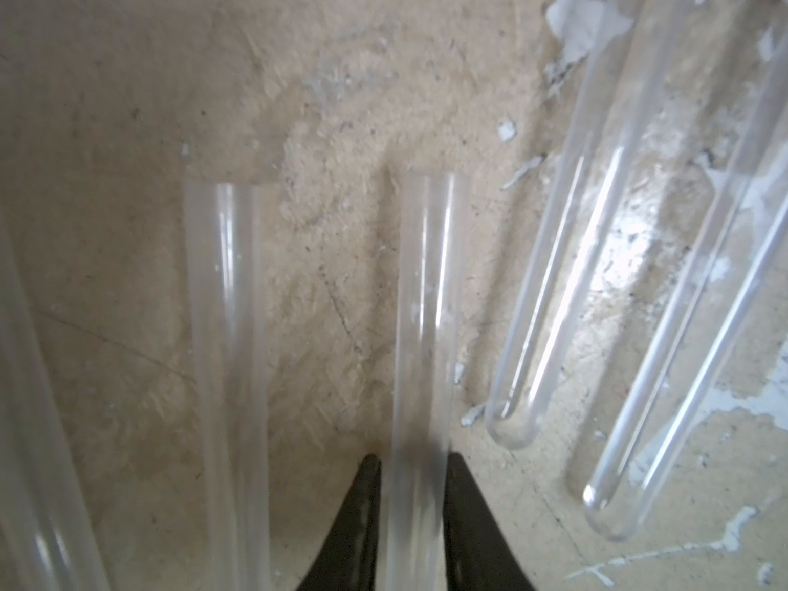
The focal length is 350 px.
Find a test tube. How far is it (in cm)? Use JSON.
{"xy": [430, 385], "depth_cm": 9.1}
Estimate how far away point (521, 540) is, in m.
0.10
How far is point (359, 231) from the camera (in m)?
0.08
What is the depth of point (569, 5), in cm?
7.5
